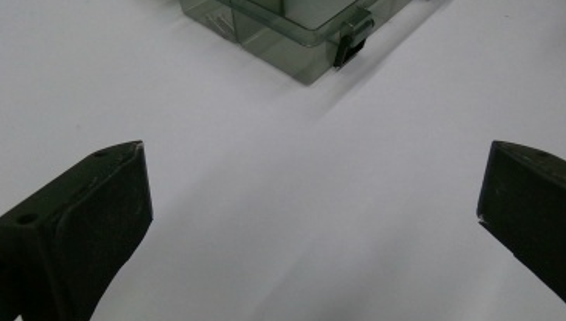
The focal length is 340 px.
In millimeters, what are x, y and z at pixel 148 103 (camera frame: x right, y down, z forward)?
(-81, -35, 204)

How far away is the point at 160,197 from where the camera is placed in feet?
0.550

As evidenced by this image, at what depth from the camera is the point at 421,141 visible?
0.605 feet

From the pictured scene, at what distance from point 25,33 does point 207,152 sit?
7.21 inches

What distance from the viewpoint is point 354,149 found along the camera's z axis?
0.598ft

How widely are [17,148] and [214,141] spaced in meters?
0.108

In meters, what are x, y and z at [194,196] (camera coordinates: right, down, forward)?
(-0.043, 0.017, 0.167)

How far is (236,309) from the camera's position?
0.452 feet

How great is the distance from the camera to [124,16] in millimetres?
258

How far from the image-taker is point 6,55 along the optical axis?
0.233m

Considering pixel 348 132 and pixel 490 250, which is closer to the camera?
pixel 490 250

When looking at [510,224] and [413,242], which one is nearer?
[510,224]

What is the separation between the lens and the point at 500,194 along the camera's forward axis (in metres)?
0.083

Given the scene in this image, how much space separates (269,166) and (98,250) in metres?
0.111

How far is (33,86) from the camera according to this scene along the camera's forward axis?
0.703 feet

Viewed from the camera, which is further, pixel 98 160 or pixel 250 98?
pixel 250 98

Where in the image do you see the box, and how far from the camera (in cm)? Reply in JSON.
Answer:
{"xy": [289, 5], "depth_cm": 24.0}

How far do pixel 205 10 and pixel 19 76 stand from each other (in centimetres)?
12.8
